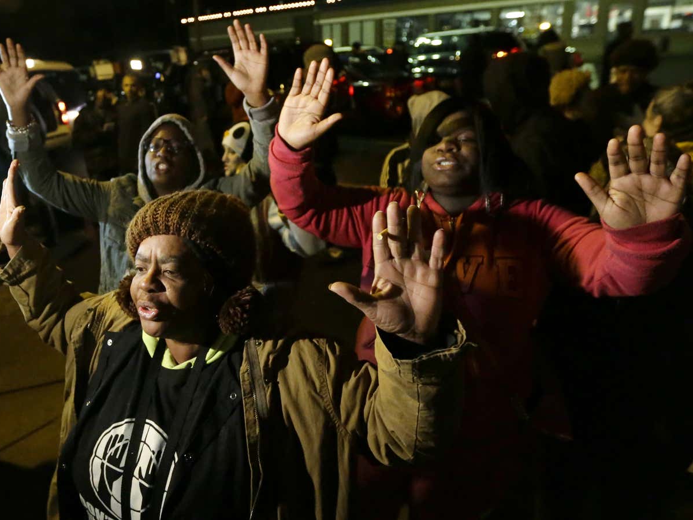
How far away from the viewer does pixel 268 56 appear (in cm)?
258

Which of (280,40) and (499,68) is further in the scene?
(280,40)

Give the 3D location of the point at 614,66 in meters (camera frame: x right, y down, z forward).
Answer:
(2.08, -1.51, 4.95)

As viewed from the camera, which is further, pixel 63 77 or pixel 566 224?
pixel 63 77

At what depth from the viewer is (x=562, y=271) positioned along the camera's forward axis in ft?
6.67

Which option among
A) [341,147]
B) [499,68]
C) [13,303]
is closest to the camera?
[499,68]

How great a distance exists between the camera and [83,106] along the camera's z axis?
11381mm

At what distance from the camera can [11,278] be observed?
1897 mm

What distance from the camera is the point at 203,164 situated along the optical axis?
3.05 metres

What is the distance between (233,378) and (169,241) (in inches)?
16.4

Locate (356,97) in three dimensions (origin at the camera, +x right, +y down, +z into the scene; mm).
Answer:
(206, -3633, 13897)

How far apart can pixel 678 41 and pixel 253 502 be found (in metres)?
21.0

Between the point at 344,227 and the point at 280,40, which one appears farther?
the point at 280,40

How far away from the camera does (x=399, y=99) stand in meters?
13.5

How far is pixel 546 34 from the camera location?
721cm

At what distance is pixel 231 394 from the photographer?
5.37 ft

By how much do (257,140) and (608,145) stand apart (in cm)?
151

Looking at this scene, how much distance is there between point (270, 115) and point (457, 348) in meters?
1.61

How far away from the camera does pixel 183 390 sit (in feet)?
5.56

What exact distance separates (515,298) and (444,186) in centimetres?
46

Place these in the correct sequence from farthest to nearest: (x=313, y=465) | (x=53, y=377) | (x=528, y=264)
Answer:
(x=53, y=377)
(x=528, y=264)
(x=313, y=465)

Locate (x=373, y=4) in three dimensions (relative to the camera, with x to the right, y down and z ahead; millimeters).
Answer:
(894, -8625, 20951)

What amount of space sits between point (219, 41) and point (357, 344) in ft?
93.1
